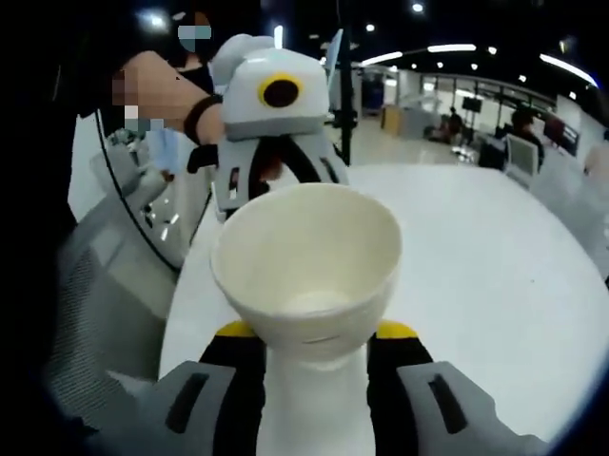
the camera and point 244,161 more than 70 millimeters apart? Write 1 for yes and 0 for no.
1
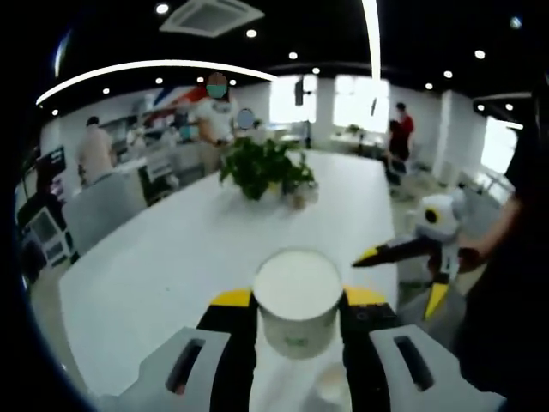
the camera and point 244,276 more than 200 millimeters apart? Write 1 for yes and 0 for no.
1
